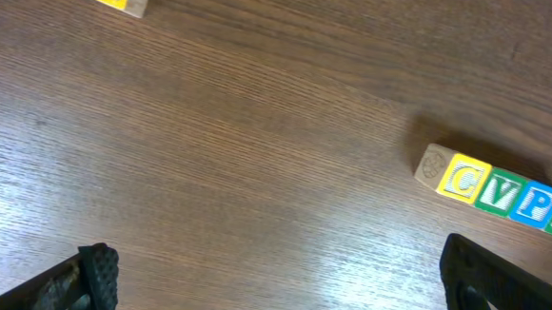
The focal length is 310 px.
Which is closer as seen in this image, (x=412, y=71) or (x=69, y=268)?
(x=69, y=268)

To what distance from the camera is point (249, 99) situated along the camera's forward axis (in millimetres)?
213

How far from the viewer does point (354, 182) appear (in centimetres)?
23.6

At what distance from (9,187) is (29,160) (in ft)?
0.088

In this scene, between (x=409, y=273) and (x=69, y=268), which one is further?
(x=409, y=273)

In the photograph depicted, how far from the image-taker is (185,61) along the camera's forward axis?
0.205 meters

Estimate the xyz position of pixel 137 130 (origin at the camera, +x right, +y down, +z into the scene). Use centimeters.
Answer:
(-9.6, -1.7, 21.2)

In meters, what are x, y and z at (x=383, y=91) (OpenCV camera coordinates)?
(0.076, -0.045, 0.219)

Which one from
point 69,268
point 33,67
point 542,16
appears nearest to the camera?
point 69,268

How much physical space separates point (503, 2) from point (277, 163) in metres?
0.196

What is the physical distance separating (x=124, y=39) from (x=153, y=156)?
80 millimetres

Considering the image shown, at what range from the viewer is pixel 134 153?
8.51 inches

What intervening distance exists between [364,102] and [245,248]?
143 mm

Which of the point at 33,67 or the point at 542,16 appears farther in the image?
the point at 542,16

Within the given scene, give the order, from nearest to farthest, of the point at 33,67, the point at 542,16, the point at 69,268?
the point at 69,268, the point at 33,67, the point at 542,16

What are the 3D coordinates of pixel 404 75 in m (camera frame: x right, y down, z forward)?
(0.091, -0.056, 0.218)

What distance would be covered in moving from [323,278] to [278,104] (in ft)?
0.484

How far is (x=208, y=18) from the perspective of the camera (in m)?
0.202

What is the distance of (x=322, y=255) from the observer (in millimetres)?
250

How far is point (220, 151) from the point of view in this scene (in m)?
0.221

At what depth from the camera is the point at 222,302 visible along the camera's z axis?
25.5 centimetres

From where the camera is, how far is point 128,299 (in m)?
0.246

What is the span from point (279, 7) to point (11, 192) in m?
0.229
